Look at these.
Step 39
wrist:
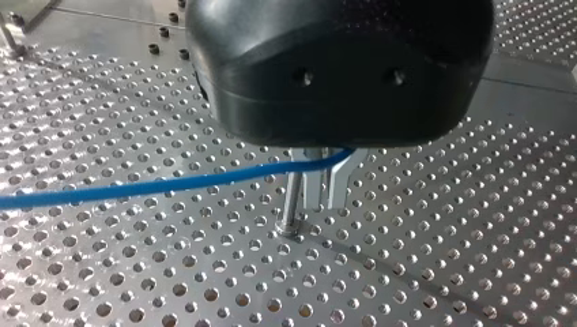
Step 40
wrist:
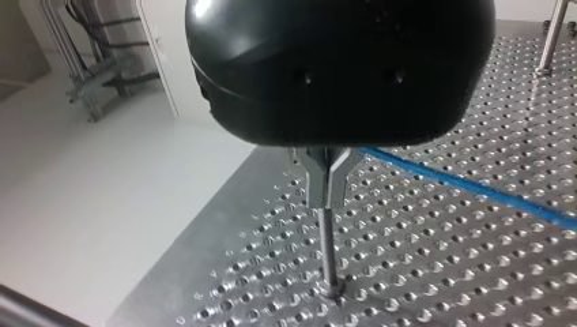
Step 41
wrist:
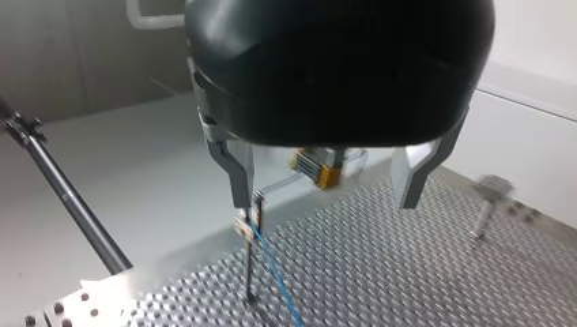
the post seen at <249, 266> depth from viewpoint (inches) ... 20
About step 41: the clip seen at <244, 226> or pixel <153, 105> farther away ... pixel <153, 105>
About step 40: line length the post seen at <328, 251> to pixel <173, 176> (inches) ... 55
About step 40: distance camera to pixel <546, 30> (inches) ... 22
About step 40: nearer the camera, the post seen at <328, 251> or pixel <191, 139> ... post seen at <328, 251>
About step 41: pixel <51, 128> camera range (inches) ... 96
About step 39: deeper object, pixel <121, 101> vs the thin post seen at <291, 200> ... pixel <121, 101>
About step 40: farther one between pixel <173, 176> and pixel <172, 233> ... pixel <173, 176>
